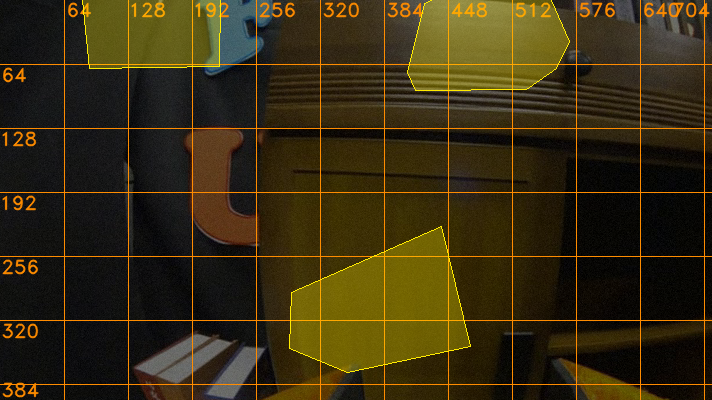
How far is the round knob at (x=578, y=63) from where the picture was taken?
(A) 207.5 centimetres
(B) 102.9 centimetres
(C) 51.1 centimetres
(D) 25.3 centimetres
D
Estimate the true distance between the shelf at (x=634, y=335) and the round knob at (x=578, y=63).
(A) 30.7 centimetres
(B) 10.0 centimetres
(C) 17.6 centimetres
A
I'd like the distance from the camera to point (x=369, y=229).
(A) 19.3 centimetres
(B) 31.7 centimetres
B
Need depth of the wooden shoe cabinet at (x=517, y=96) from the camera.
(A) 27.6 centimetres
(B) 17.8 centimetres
A
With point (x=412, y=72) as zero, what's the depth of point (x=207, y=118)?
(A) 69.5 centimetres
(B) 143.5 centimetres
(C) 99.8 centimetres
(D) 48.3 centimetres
D
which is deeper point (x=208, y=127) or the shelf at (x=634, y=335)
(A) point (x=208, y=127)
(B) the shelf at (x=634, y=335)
A
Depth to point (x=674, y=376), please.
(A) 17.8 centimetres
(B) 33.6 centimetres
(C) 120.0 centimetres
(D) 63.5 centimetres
B
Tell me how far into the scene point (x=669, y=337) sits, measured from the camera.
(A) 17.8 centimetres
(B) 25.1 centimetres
B
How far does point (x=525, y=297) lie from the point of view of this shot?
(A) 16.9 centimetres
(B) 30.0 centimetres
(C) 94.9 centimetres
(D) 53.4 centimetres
B
